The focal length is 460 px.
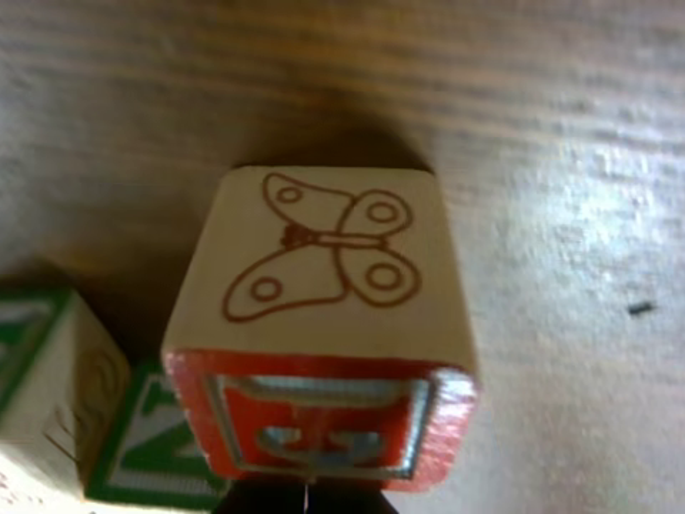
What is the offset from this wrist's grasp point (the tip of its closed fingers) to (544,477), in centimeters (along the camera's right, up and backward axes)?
(6.2, -2.4, -3.3)

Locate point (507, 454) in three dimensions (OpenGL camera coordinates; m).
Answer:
(0.041, -0.049, -0.119)

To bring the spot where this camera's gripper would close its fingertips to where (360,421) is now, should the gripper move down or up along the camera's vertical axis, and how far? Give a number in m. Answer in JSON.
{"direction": "up", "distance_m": 0.017}

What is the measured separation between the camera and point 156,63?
53mm

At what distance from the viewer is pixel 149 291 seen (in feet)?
0.267

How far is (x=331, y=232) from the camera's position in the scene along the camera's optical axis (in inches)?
2.16

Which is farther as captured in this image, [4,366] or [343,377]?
[4,366]

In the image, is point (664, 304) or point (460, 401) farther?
point (664, 304)

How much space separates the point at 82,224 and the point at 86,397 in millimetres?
32

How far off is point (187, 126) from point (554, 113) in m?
0.045

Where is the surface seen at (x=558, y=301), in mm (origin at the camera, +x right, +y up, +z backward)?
(36, -7, -80)

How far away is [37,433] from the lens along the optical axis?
0.222ft

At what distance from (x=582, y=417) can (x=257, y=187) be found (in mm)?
90

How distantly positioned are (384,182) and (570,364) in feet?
0.189

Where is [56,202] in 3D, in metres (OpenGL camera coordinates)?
(-0.044, 0.009, -0.068)

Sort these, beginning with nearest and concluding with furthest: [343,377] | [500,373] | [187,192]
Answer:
[343,377]
[187,192]
[500,373]

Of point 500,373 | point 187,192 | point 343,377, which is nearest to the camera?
point 343,377

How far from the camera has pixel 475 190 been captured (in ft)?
0.213

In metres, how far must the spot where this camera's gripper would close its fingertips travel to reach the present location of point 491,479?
0.066

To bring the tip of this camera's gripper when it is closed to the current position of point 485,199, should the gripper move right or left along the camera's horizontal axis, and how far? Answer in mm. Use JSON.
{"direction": "right", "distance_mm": 28}

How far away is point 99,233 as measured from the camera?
72mm

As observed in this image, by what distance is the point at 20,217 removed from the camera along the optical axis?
0.070m

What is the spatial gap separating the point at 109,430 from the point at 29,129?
0.056 metres

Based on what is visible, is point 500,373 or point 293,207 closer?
point 293,207

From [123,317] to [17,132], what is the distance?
1.57 inches

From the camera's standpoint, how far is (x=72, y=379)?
76mm

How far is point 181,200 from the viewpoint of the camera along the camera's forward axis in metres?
0.067
